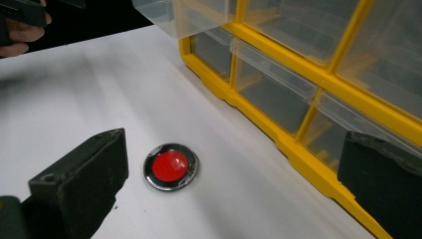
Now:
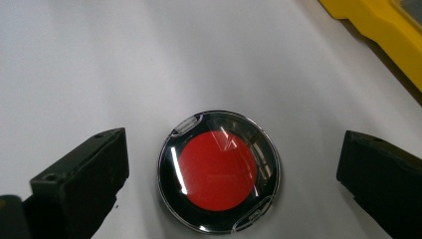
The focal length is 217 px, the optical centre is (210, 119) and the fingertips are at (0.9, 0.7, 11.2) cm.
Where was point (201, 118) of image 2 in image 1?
[161, 147]
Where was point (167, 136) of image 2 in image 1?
[146, 156]
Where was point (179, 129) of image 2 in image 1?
[152, 153]
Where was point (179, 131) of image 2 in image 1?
[152, 154]
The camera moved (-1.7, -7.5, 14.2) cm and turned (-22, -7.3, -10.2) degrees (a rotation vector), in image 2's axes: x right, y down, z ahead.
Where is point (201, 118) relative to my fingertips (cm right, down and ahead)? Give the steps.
Match in image 1: (161, 147)
Lens distortion: small
Without the rotation = (161, 147) rotated by (22, 7.3, 10.2) degrees = (192, 56)
Shift in y = 56 - 118 = -62 px
Pixels from centre = 56 - 119 = -63 px
Depth = (focal length × move down - pixels from centre × move ahead) / shift = (217 × (-7.5) - (-63) × 14.2) / (-62) = (-1627.5 - (-894.6)) / (-62) = -732.9 / (-62) = 11.8 cm
Right of the camera = (x - centre x) × depth / focal length = (201 - 210) × 11.8 / 217 = -0.5 cm
Down from the camera = (y - centre y) × depth / focal length = (118 - 119) × 11.8 / 217 = -0.1 cm
From the fingertips = (right, down, depth) - fingertips = (-0.5, -0.1, 11.8) - (0.9, 0.7, 11.2) = (-1.4, -0.8, 0.6) cm
Between the fingers? maybe
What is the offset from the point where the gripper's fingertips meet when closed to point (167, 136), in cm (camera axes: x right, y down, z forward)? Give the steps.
Match in image 1: (146, 156)
Lens distortion: small
Without the rotation = (146, 156) rotated by (22, 7.3, 10.2) degrees = (176, 63)
Shift in y = 63 - 136 = -73 px
Pixels from centre = 63 - 119 = -56 px
Depth = (focal length × move down - pixels from centre × move ahead) / shift = (217 × (-7.5) - (-56) × 14.2) / (-73) = (-1627.5 - (-795.2)) / (-73) = -832.3 / (-73) = 11.4 cm
Right of the camera = (x - centre x) × depth / focal length = (167 - 210) × 11.4 / 217 = -2.3 cm
Down from the camera = (y - centre y) × depth / focal length = (136 - 119) × 11.4 / 217 = 0.9 cm
From the fingertips = (right, down, depth) - fingertips = (-2.3, 0.9, 11.4) - (0.9, 0.7, 11.2) = (-3.2, 0.2, 0.2) cm
Between the fingers? maybe
